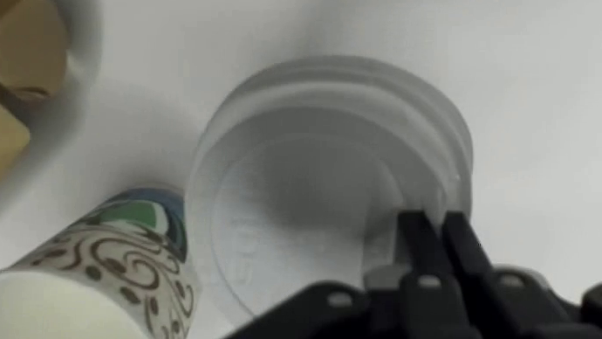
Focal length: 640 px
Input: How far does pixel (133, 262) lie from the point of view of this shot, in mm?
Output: 238 mm
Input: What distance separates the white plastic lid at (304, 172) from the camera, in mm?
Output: 165 mm
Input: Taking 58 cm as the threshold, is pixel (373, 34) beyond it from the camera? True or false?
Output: false
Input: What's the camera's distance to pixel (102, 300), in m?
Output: 0.213 m
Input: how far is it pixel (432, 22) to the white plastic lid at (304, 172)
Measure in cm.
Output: 13.3 cm
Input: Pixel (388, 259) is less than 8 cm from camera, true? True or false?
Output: false
